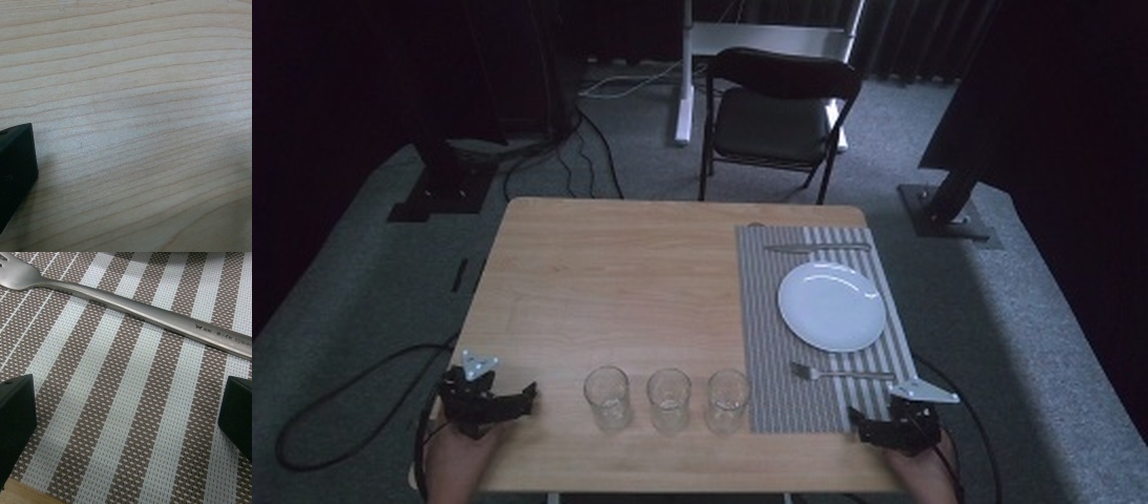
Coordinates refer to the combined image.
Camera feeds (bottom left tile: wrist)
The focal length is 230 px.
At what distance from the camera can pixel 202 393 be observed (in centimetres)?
10.9

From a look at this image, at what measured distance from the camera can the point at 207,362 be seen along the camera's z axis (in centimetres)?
11.7

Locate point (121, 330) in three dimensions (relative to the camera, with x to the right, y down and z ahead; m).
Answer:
(-0.003, -0.026, 0.122)

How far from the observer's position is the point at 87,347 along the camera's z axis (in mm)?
116

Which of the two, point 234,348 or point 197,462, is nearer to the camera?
point 197,462

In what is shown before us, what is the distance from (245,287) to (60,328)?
11.2 centimetres

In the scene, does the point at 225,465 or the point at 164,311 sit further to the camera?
the point at 164,311

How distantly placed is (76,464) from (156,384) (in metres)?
0.05

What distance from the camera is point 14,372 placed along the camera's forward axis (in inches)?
4.20

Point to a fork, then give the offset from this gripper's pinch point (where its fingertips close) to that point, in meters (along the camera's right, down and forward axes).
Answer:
(113,299), offset (-0.005, -0.050, 0.013)

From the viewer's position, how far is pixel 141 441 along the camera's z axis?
97 millimetres

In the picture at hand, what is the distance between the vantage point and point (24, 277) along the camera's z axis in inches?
5.17

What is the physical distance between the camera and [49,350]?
114mm

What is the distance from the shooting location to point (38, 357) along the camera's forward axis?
0.11 meters

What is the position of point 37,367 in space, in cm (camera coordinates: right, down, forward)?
(-4.4, -0.5, 10.9)

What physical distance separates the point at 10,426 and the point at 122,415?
48 mm

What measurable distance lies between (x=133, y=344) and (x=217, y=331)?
0.04m

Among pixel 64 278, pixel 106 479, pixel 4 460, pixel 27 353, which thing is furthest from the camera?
pixel 64 278
